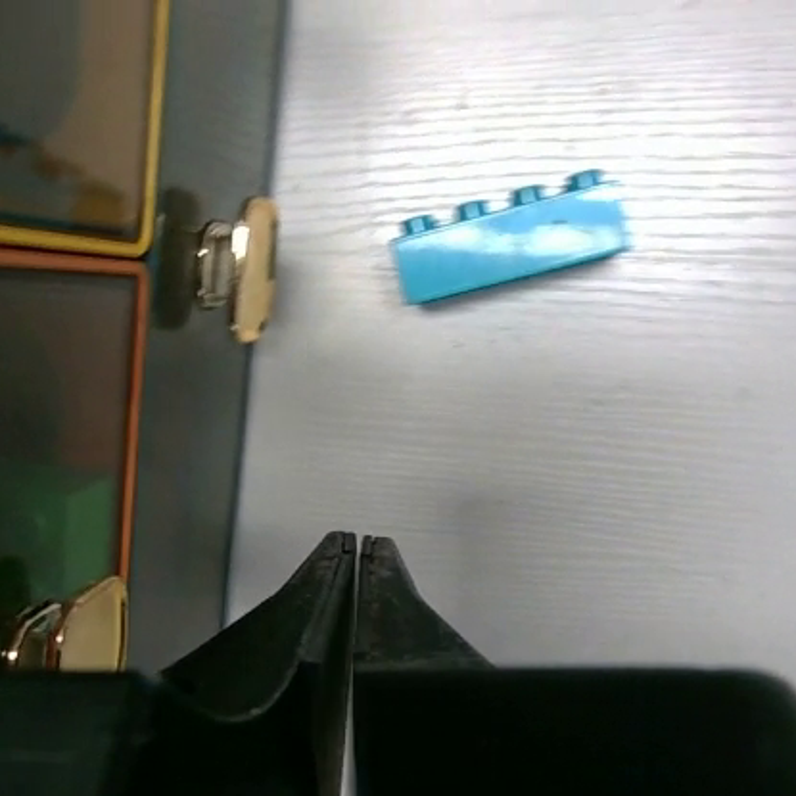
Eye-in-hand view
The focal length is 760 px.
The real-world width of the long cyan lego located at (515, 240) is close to 2.1 cm.
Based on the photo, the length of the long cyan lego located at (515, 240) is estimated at 6.4 cm.
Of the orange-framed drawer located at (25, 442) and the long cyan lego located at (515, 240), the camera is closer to the orange-framed drawer.
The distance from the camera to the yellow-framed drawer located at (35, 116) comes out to 12.1 cm.
